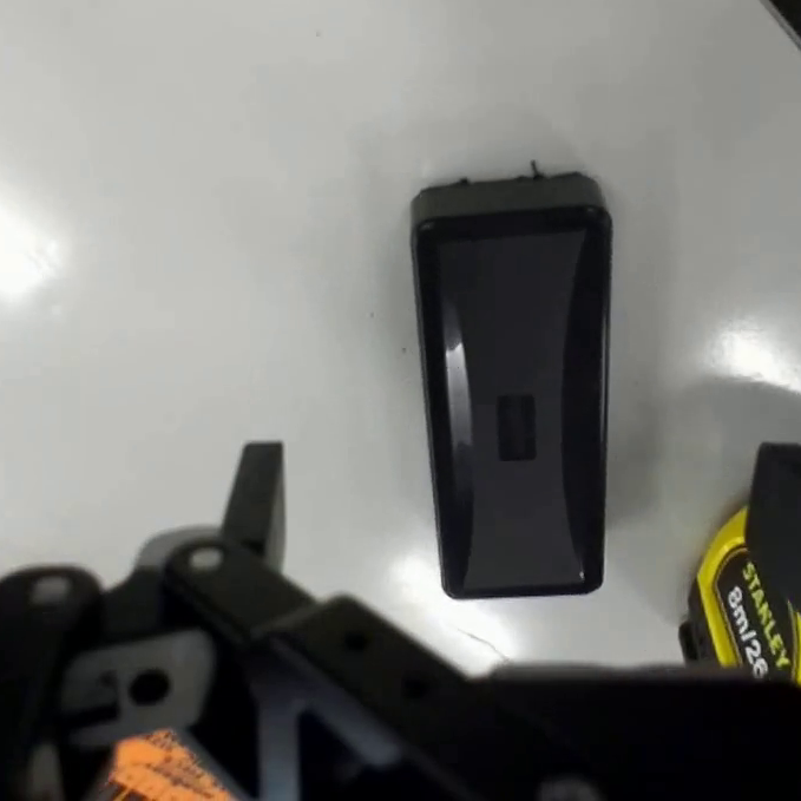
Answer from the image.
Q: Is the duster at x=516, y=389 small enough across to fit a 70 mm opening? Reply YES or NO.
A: YES
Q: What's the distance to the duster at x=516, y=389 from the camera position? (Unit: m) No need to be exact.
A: 0.23 m
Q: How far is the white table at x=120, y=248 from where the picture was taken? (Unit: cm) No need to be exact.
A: 25 cm
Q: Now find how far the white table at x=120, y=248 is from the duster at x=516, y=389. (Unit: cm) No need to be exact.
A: 12 cm
